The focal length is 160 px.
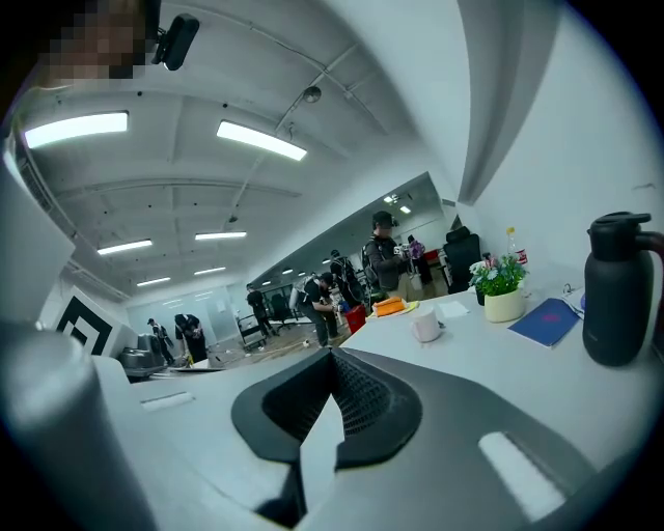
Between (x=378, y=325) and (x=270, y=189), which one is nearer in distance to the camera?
(x=378, y=325)

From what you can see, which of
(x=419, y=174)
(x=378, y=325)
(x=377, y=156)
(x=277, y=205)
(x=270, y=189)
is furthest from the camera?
(x=277, y=205)

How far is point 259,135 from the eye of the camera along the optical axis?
1289mm

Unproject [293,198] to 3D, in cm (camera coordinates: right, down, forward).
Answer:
(-99.0, -171.9, 366.8)

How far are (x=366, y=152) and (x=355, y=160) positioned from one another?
252 millimetres

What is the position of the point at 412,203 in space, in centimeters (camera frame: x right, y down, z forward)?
(231.8, -185.4, 410.0)

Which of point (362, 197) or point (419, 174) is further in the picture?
point (362, 197)

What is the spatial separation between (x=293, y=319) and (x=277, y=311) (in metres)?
0.634

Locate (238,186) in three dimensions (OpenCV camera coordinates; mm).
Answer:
(-1707, -1467, 2394)

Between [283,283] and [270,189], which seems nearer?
[270,189]

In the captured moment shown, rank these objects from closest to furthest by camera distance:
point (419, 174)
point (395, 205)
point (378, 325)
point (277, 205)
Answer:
point (378, 325) → point (419, 174) → point (277, 205) → point (395, 205)

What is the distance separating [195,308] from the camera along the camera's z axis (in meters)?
3.920

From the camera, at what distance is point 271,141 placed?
1.430 metres

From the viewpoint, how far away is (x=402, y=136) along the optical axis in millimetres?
2001

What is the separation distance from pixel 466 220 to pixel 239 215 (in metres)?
4.501

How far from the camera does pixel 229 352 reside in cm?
308.7

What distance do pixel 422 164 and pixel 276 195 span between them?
118.69 inches

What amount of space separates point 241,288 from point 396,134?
18.456 ft

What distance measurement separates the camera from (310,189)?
331.6cm

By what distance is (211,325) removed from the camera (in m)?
4.012

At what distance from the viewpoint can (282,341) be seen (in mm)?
3127

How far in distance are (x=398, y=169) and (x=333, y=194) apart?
131.4 cm

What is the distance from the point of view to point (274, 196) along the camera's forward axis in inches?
131.75
